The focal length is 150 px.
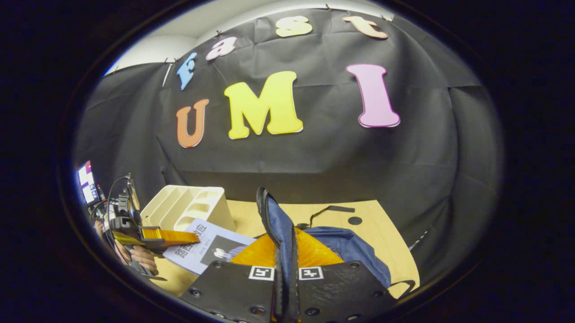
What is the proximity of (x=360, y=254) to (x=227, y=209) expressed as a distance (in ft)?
1.451

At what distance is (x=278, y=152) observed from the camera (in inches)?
23.90

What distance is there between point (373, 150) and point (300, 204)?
0.423 metres

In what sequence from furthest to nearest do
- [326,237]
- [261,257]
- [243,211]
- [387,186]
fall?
[243,211]
[387,186]
[326,237]
[261,257]

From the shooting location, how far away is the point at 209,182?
2.536ft

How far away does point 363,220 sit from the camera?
50.2 cm

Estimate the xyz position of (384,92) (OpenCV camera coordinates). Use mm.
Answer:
(367, -345, 366)

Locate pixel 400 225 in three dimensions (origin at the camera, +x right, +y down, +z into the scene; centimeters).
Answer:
(59.3, 29.7, 53.8)

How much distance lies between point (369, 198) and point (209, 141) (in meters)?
0.856

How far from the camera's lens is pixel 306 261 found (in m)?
0.081

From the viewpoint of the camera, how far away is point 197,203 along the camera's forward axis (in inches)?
16.62

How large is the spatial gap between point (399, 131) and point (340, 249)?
0.511 m

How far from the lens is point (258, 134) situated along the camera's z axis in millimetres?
610

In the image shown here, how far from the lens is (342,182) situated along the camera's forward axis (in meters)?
0.584

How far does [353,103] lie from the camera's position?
43.6cm

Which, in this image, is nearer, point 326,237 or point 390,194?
point 326,237

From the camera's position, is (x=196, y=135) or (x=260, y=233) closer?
(x=260, y=233)
